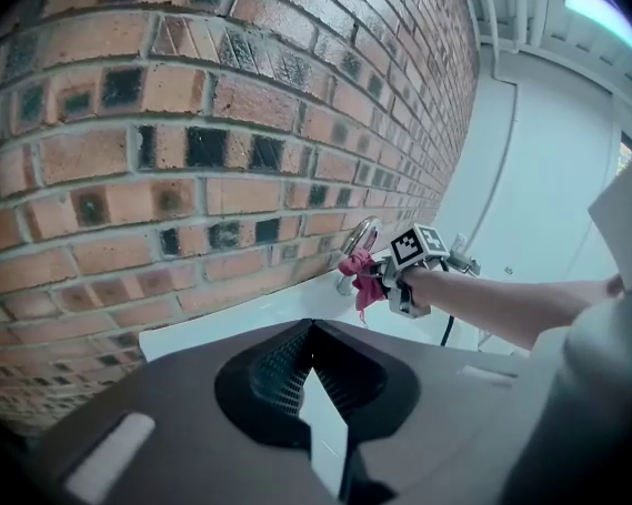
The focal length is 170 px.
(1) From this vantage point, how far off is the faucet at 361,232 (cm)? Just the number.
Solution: 30
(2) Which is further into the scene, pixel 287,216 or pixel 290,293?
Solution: pixel 290,293
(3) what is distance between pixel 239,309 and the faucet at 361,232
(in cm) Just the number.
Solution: 28
